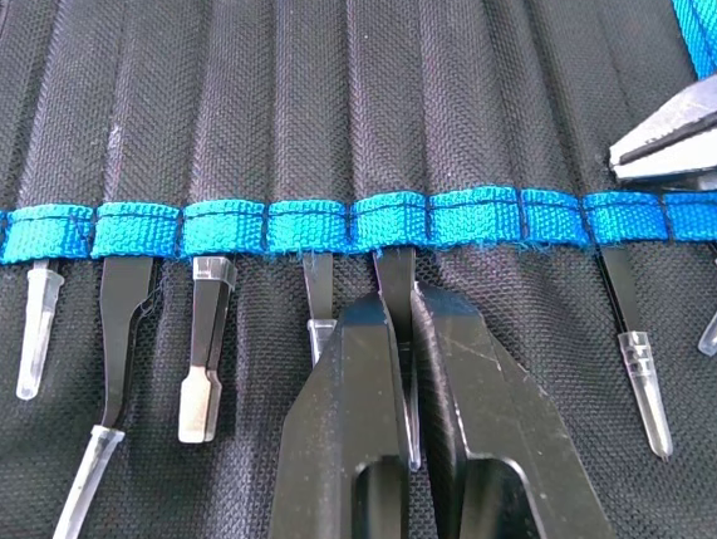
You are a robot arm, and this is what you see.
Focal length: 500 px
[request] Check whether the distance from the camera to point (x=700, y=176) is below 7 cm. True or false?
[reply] false
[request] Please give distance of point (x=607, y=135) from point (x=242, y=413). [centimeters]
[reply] 10.8
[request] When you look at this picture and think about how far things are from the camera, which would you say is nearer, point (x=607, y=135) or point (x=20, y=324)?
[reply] point (x=20, y=324)
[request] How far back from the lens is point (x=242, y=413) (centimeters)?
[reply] 9.4
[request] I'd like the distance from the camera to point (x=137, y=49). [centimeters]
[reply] 12.1
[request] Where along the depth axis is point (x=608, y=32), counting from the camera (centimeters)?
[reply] 13.9
